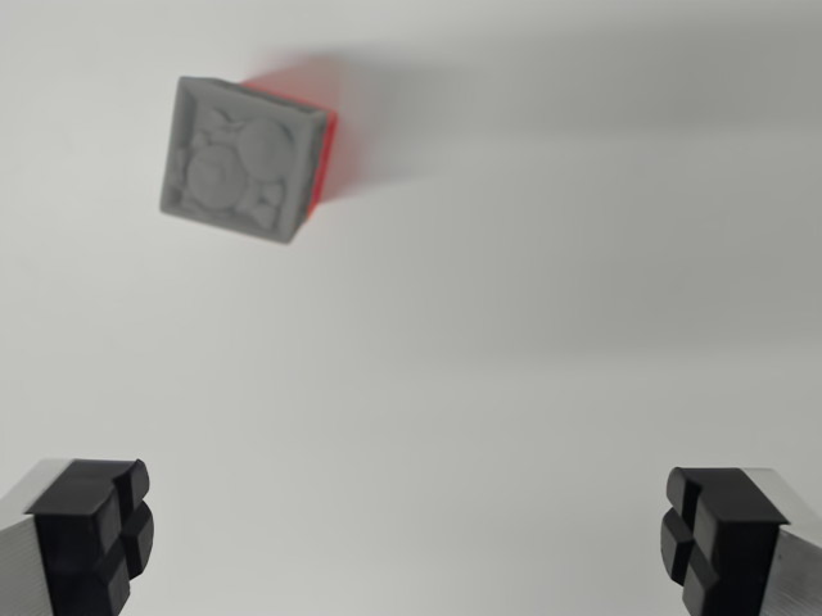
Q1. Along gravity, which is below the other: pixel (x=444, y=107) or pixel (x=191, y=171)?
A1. Pixel (x=444, y=107).

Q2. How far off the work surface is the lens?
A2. Roughly 37.8 centimetres.

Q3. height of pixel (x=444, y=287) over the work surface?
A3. Roughly 0.0 centimetres.

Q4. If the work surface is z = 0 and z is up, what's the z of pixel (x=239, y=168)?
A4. Roughly 10.5 centimetres.

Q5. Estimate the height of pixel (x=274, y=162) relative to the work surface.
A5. Roughly 10.6 centimetres.

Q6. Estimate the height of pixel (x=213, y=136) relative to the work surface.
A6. Roughly 10.5 centimetres.

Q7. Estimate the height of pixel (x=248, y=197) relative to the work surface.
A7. Roughly 10.5 centimetres.

